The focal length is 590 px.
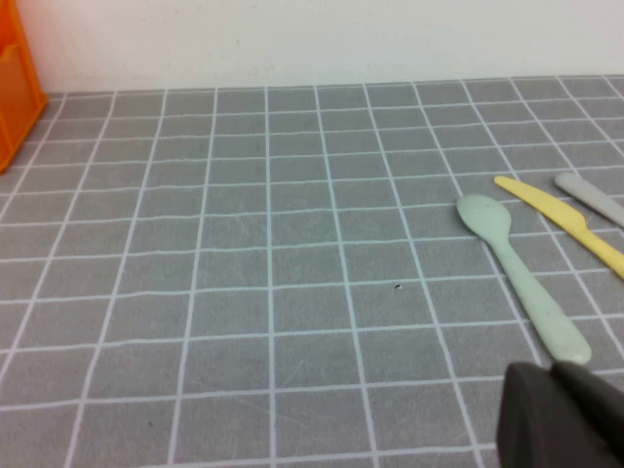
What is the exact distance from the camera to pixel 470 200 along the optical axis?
1.458 ft

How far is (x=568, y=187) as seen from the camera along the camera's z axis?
0.467 m

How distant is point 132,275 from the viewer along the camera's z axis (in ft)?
1.271

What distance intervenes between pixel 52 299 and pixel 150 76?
0.928ft

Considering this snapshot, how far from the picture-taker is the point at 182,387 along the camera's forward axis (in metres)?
0.323

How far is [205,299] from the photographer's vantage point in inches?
14.66

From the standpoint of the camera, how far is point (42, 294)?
0.372 metres

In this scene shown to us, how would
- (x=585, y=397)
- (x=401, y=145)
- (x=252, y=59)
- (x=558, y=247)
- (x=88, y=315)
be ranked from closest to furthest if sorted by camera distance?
(x=585, y=397) → (x=88, y=315) → (x=558, y=247) → (x=401, y=145) → (x=252, y=59)

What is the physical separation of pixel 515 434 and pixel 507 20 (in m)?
0.552

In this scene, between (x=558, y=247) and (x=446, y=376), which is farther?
(x=558, y=247)

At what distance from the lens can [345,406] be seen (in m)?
0.317

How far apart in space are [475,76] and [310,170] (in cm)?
23.7

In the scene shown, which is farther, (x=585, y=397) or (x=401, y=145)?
(x=401, y=145)

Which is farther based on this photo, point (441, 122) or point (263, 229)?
point (441, 122)

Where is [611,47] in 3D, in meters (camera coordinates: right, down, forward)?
(0.305, -0.202, 0.604)

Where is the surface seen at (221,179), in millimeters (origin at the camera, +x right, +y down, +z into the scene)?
(-71, -53, 472)

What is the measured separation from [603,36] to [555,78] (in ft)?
0.188

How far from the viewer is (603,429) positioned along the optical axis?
9.2 centimetres

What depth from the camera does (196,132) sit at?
0.527 meters

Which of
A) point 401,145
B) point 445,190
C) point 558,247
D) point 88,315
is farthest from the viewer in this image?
point 401,145

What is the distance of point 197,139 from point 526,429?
0.458 m

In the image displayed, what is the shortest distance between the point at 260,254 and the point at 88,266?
4.47 inches

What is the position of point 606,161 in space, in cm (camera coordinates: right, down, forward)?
(25.0, -7.2, 50.4)
